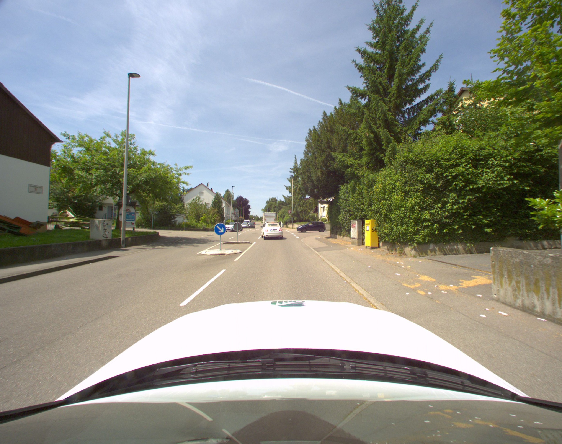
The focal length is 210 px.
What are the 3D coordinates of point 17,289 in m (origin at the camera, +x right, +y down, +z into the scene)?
(-6.40, 1.63, 5.02)

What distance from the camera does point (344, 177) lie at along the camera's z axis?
13956 millimetres

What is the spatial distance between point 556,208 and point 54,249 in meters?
14.2

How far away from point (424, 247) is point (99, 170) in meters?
19.8

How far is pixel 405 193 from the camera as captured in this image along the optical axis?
7.71m

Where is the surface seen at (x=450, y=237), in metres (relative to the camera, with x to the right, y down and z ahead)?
(5.79, 0.56, 7.34)

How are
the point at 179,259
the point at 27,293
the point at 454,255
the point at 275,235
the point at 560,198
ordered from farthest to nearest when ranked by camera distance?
the point at 275,235 > the point at 179,259 > the point at 454,255 > the point at 27,293 > the point at 560,198

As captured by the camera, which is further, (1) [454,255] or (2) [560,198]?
(1) [454,255]

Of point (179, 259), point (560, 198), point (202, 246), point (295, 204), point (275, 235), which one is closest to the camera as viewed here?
point (560, 198)

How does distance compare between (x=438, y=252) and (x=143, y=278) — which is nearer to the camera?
(x=143, y=278)

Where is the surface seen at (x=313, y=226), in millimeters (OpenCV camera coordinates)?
(3881, 800, 28440)

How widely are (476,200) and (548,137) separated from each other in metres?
4.75

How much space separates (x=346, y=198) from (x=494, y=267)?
9061mm

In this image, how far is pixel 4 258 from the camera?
679cm

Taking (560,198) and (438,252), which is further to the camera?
(438,252)

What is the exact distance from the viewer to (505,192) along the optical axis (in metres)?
7.20

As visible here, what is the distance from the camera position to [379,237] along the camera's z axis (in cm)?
904

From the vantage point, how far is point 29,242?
803 centimetres

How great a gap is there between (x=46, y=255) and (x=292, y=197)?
3968cm

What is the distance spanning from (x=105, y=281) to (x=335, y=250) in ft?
27.4

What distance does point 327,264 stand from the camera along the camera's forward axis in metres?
7.26

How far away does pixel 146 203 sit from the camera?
1842 centimetres

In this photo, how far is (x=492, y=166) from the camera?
23.3 ft
